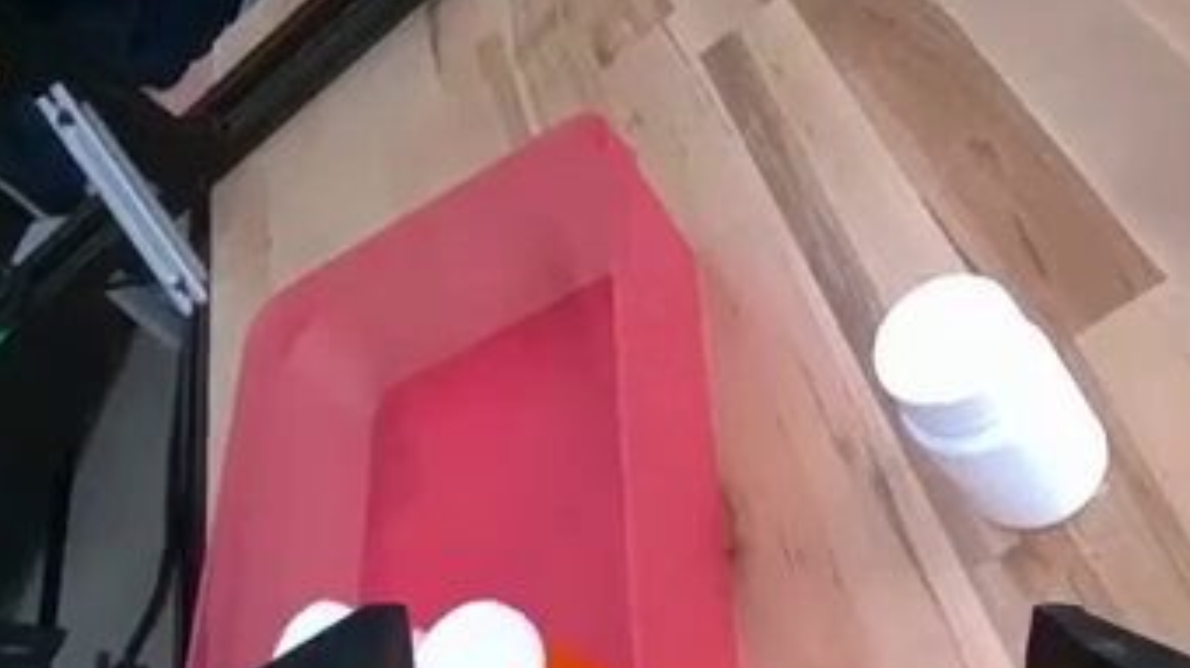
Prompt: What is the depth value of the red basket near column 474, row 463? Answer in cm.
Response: Approximately 45.8 centimeters.

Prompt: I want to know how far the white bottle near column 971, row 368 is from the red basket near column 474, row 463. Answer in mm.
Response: It's about 243 millimeters.

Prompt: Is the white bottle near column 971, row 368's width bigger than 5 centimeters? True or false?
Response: false

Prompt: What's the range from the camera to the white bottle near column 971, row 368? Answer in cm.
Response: Depth: 26.1 centimeters.

